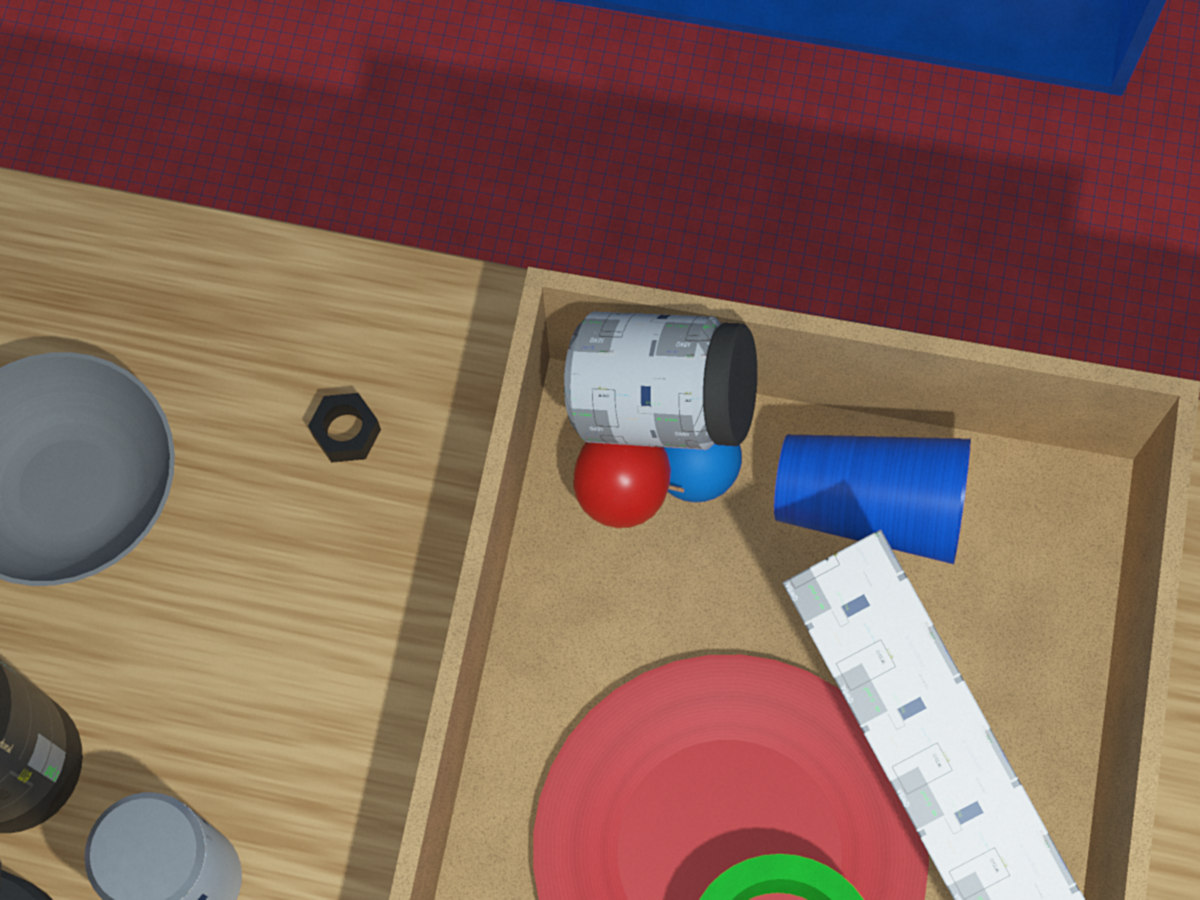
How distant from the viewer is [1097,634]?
1281 mm

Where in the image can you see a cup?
[876, 489]

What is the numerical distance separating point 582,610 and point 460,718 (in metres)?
0.124

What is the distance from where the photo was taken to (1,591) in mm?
1303

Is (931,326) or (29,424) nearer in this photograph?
(29,424)

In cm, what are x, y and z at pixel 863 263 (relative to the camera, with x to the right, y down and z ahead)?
(28.5, -20.2, 224.2)

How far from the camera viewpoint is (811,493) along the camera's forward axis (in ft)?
3.984

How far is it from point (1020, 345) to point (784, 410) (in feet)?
3.089

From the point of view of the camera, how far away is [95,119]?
2.311 meters

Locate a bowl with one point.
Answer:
(77, 467)

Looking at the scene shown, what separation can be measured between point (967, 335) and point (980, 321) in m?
0.022

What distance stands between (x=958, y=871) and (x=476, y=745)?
1.082ft

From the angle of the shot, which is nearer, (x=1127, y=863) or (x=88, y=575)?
(x=1127, y=863)

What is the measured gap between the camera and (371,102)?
7.589 ft

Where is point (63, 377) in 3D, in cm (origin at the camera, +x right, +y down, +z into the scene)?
(-34.1, -4.6, 131.7)

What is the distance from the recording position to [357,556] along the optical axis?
1.307 meters

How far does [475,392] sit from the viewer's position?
1342 mm

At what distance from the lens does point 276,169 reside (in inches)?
90.08

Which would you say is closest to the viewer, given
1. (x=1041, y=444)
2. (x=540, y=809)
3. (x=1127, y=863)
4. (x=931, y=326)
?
(x=1127, y=863)
